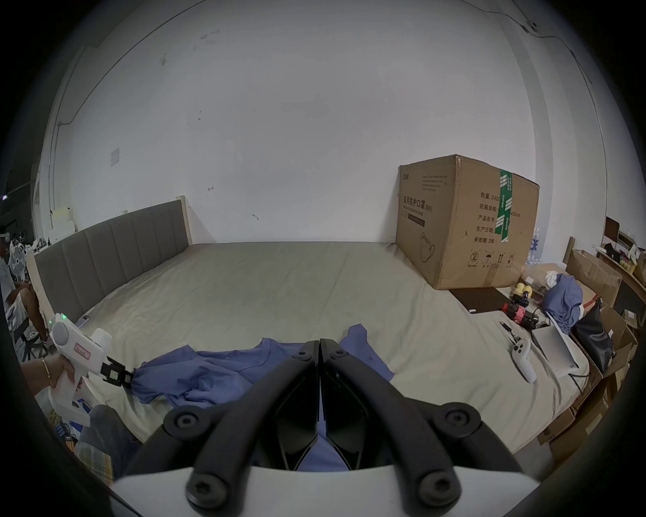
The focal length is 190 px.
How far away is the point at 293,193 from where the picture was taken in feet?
3.69

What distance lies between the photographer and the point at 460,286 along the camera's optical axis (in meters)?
0.63

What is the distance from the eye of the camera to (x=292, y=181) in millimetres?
1096

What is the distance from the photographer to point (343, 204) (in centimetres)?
113.6

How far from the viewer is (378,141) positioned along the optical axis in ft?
3.19

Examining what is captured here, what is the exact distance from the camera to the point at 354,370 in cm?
7.2

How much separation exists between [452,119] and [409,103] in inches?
12.41

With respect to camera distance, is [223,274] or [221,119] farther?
[221,119]

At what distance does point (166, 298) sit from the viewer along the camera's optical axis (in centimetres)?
57.0

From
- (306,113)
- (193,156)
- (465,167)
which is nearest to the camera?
(465,167)

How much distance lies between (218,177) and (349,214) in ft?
2.98

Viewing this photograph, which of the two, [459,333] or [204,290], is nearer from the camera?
[459,333]

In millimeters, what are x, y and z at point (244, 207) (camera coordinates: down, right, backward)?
(-337, -516, -1168)

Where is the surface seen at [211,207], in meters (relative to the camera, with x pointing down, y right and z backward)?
(-0.365, -0.787, -1.169)

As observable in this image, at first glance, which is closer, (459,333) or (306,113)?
(459,333)

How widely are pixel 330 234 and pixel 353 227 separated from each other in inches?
6.17

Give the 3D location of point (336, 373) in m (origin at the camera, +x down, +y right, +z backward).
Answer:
(0.050, 0.006, -0.074)

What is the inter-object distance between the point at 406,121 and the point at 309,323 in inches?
47.96

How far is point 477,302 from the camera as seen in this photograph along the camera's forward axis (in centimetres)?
53.4

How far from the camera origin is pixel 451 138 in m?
0.90

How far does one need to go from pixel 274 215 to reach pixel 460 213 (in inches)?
40.14

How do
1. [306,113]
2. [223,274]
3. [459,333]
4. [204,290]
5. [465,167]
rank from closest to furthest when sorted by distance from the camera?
[459,333]
[465,167]
[204,290]
[223,274]
[306,113]

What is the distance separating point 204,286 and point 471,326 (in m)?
0.95
